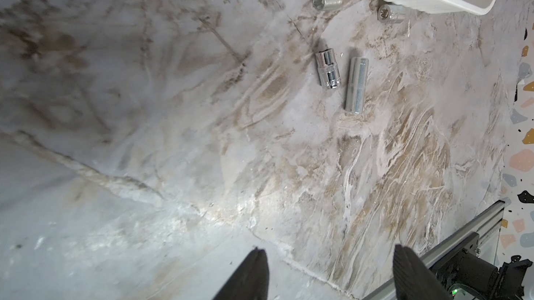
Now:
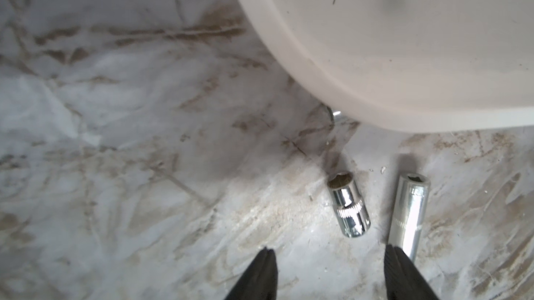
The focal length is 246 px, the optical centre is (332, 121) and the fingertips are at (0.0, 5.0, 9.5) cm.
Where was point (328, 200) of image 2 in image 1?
[313, 69]
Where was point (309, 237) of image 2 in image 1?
[302, 97]
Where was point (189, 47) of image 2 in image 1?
out of view
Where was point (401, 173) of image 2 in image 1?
[352, 57]
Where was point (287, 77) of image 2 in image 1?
out of view
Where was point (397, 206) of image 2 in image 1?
[351, 76]
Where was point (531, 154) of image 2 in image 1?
[406, 61]
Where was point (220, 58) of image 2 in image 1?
out of view
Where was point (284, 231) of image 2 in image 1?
[287, 89]
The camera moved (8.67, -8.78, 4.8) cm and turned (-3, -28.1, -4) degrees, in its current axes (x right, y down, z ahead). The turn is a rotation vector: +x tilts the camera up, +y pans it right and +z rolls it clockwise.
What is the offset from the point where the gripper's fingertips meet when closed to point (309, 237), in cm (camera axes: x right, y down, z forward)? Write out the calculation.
Same point in image 1: (302, 97)
Lens distortion: small
Corrected for the turn = (302, 97) rotated by (3, 28.1, 4) degrees = (430, 84)
Disparity in y = 84 - 237 = -153 px
Pixels from centre = 84 - 121 = -37 px
Depth = (focal length * move down - pixels from centre * move ahead) / disparity = (246 * (-8.78) - (-37) * 4.8) / (-153) = (-2159.88 - (-177.6)) / (-153) = -1982.28 / (-153) = 13.0 cm
Right of the camera ~ -1.2 cm
Down from the camera ~ 5.7 cm
From the fingertips = (right, down, depth) - fingertips = (-1.2, 5.7, 13.0) - (0.0, 5.0, 9.5) = (-1.2, 0.7, 3.5) cm
Is that point where the fingertips would close? no
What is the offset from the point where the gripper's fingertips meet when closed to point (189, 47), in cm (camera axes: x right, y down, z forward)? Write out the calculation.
Same point in image 1: out of view, so can't triangulate
Depth by eye ~ 10.7 cm
Right of the camera ~ -6.2 cm
Down from the camera ~ -3.0 cm
From the fingertips = (right, down, depth) - fingertips = (-6.2, -3.0, 10.7) - (0.0, 5.0, 9.5) = (-6.2, -8.0, 1.2) cm
Is that point where the fingertips would close? no
